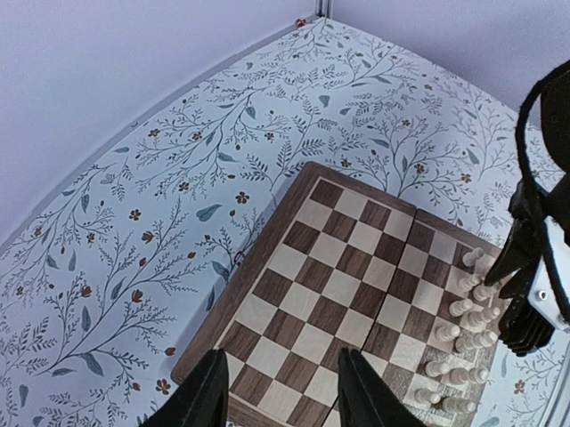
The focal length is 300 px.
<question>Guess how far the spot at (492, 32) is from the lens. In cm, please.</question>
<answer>43.3 centimetres</answer>
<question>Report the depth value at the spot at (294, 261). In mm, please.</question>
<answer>300 millimetres</answer>
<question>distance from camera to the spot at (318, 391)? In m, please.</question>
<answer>0.235 metres</answer>
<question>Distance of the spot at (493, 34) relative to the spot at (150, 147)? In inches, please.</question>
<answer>26.2 inches</answer>
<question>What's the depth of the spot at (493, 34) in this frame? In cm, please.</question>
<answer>43.2 centimetres</answer>
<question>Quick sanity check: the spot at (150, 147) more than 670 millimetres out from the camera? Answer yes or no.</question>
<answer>no</answer>
